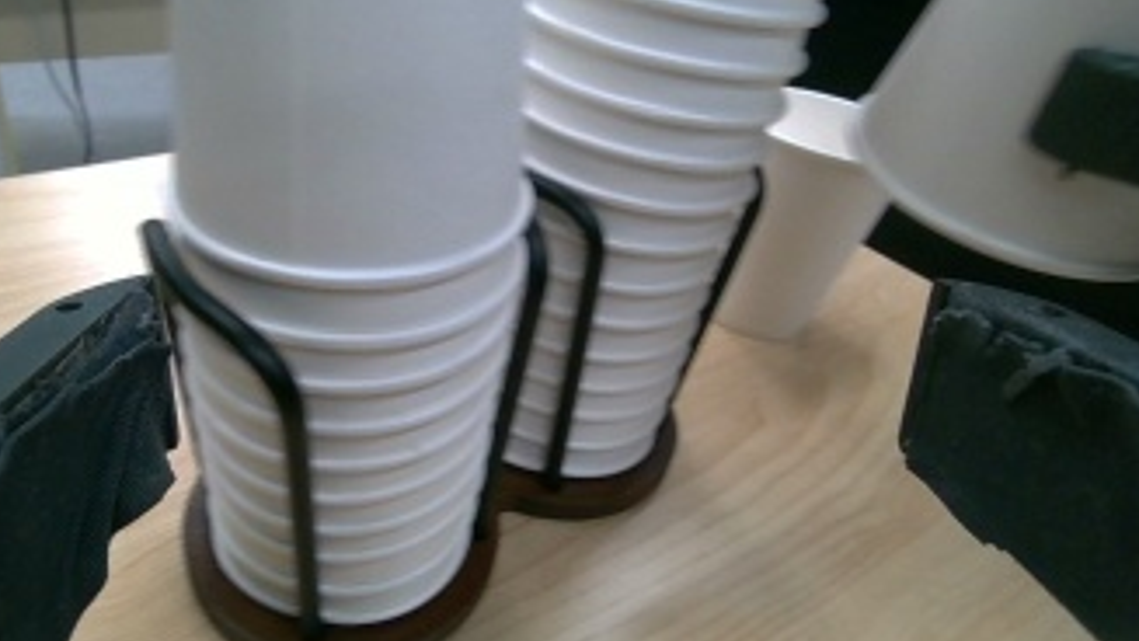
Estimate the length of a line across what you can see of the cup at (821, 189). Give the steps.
Real size ~ 12.6 cm
Opposite edges: (775, 340), (848, 103)
Size in the image = sqrt((848 - 775)**2 + (340 - 103)**2) = 248 px
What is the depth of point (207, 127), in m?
0.147
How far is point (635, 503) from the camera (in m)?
0.289
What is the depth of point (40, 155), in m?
1.630
